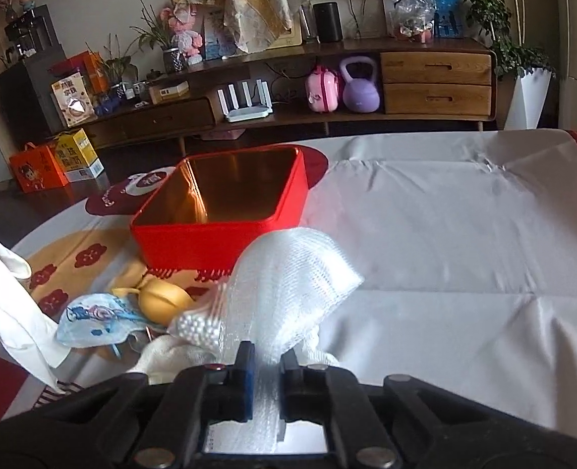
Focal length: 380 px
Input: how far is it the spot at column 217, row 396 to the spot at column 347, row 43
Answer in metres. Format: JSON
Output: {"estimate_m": 1.812}
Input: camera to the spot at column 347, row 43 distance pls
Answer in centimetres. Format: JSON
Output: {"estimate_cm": 160.4}
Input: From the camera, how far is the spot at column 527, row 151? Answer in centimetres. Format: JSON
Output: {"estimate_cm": 47.0}
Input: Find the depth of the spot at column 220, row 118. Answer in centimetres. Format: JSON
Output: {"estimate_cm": 183.8}
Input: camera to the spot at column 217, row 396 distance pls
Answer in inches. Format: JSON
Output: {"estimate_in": 3.5}
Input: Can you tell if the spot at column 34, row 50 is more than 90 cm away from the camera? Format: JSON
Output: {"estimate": true}
